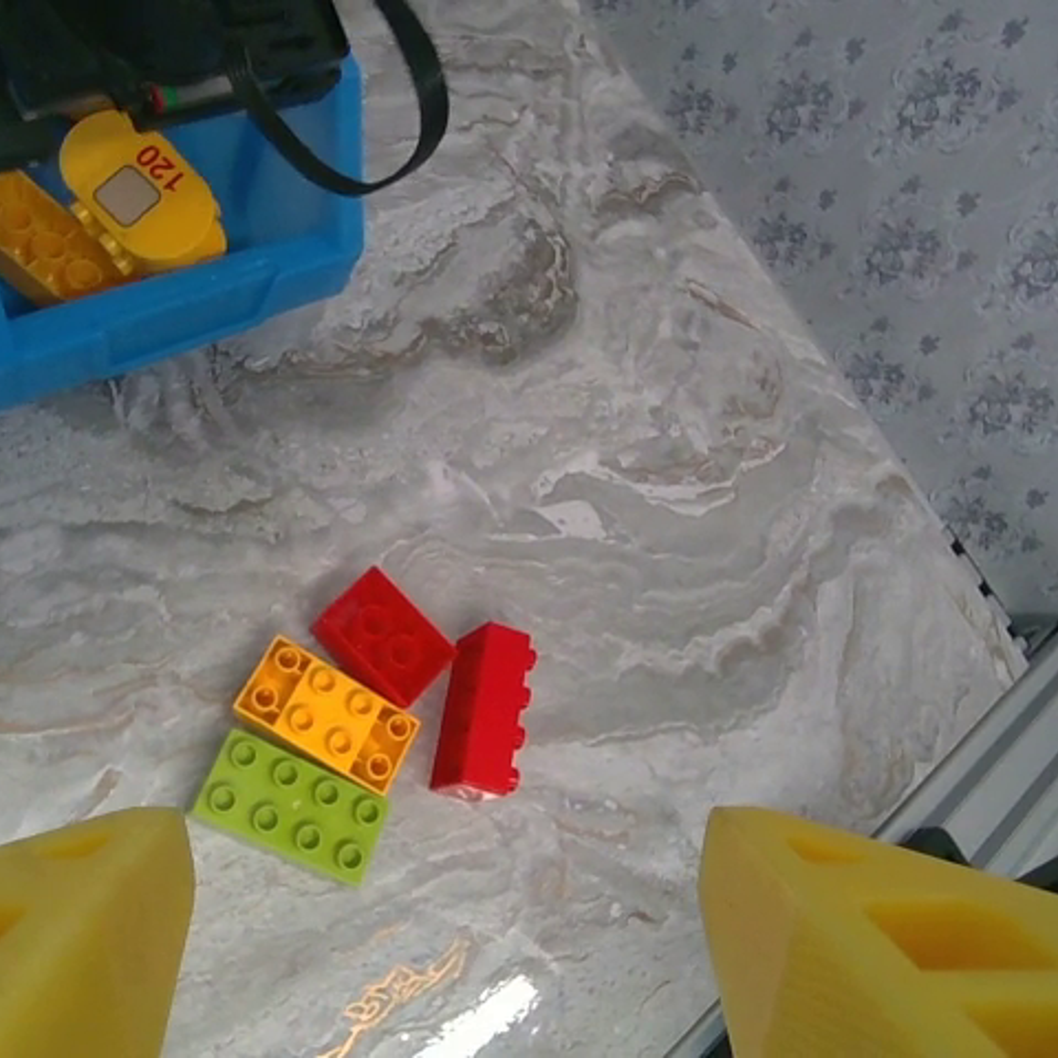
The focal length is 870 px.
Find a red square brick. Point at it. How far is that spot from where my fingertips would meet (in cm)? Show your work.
Where the fingertips would meet: at (446, 855), depth ~ 9.3 cm
Red square brick: at (384, 635), depth ~ 33.0 cm
Ahead = object depth - fingertip depth = 33.0 - 9.3 = 23.7 cm
Right of the fingertips ~ -2.0 cm
Down from the fingertips ~ 0.5 cm
Straight-line distance = sqrt(ahead**2 + right**2 + down**2) = sqrt(23.7**2 + (-2.0)**2 + 0.5**2) = 23.8 cm
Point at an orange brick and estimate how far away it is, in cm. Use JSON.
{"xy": [327, 713], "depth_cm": 31.4}
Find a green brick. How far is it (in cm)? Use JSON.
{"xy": [296, 807], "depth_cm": 29.8}
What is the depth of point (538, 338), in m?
0.442
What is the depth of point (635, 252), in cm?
49.3
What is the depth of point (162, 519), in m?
0.336
